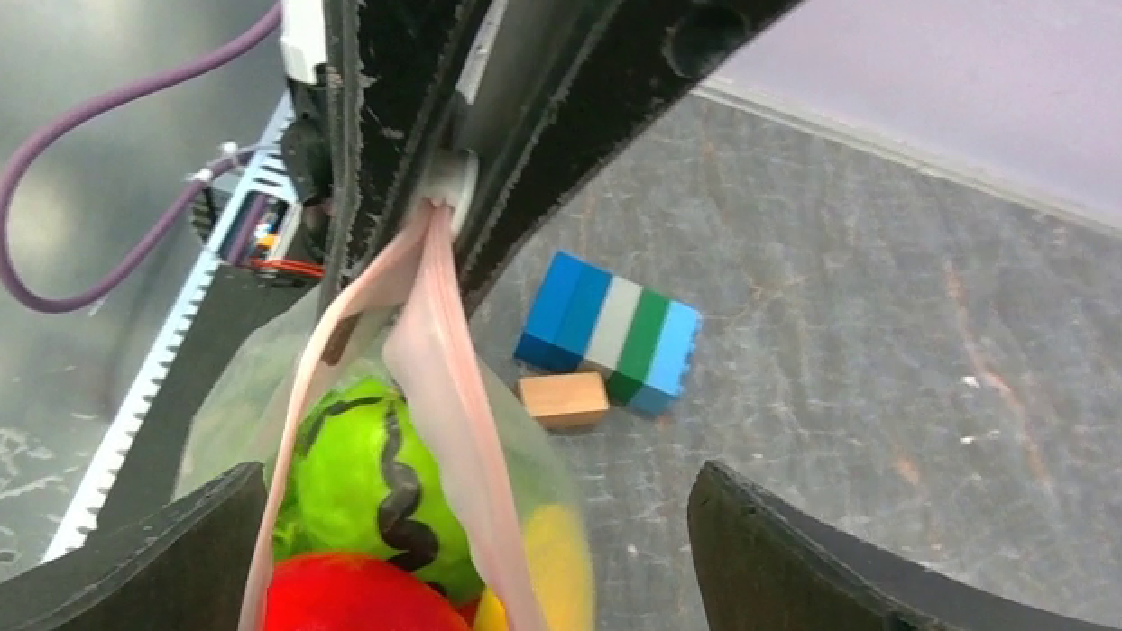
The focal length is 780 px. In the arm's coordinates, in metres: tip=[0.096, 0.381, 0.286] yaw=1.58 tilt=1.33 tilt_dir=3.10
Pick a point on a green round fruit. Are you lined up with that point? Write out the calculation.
Green round fruit: pixel (365, 503)
Going straight down, the gripper lands at: (431, 556)
Offset right in the picture: about -0.019 m
Offset up in the picture: about 0.016 m
Picture right, in the arm's axes = (cos(yaw), sin(yaw)) = (cos(1.58), sin(1.58)) = (-0.009, 1.000)
Picture up, in the arm's axes = (-sin(yaw), cos(yaw)) = (-1.000, -0.009)
Move = offset right * picture right + offset up * picture up = -0.019 * (-0.009, 1.000) + 0.016 * (-1.000, -0.009) = (-0.016, -0.019) m
Goal = tip + move = (0.096, 0.381) + (-0.016, -0.019) = (0.080, 0.362) m
Distance to move = sqrt((-0.016)^2 + (-0.019)^2) = 0.025 m
Lined up (within 0.02 m)? 0.025 >= 0.02, so no
